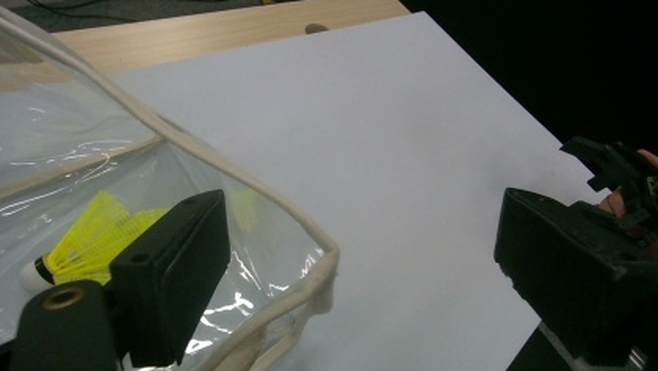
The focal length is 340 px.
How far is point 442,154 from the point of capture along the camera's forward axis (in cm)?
47.9

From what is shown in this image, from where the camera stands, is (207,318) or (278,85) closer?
(207,318)

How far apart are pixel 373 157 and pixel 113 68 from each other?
33.0 cm

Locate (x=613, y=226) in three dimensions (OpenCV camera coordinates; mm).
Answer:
(290, 42, 343)

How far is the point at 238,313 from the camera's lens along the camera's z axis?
29.1 centimetres

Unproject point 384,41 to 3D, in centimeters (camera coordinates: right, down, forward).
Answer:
(9.4, -24.3, 57.3)

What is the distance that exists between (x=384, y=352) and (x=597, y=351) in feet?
0.920

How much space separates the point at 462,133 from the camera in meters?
0.516

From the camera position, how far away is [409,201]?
41.8 cm

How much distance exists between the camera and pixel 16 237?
269 millimetres

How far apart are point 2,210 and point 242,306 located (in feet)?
0.683

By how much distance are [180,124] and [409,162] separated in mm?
283

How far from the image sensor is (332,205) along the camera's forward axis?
1.246ft

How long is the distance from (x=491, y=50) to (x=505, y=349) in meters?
0.635

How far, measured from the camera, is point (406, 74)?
0.546 m

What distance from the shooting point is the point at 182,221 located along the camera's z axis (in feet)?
0.252

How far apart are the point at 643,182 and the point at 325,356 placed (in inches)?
15.30

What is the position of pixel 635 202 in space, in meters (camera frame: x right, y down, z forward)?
(0.331, 0.019, 0.363)

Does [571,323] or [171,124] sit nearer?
[571,323]

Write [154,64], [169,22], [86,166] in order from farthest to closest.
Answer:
[169,22] > [154,64] > [86,166]

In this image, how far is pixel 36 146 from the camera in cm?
30.6

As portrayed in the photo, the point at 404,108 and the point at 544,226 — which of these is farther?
the point at 404,108

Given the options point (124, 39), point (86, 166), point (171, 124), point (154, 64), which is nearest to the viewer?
point (86, 166)
